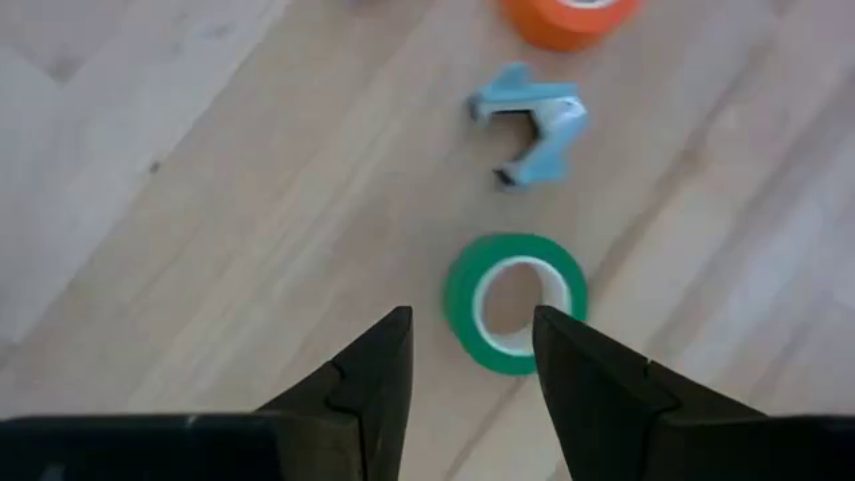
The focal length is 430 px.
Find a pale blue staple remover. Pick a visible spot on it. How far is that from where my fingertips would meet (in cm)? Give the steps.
Where the fingertips would meet: at (471, 320), depth ≈ 11.0 cm
Pale blue staple remover: at (548, 100), depth ≈ 18.7 cm
Forward = object depth - fingertip depth = 18.7 - 11.0 = 7.7 cm
Right of the fingertips ≈ 4.1 cm
Down from the fingertips ≈ -8.1 cm
Distance = √(forward² + right² + down²) = √(7.7² + 4.1² + (-8.1)²) = 11.9 cm
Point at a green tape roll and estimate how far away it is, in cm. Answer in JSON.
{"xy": [500, 352], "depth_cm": 18.5}
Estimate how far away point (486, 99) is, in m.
0.176
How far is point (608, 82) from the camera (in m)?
0.211
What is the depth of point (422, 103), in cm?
19.7
